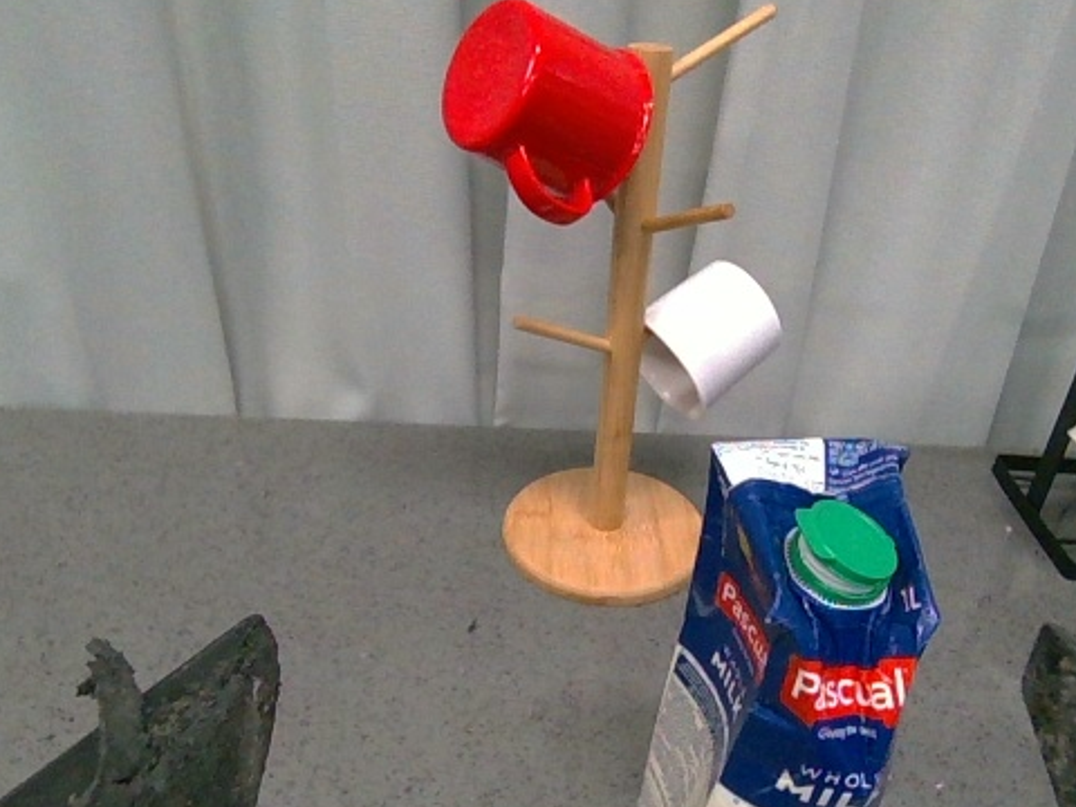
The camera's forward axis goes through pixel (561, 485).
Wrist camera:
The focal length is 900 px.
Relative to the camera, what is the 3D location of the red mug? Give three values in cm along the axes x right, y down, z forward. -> -0.6, -16.1, 37.2
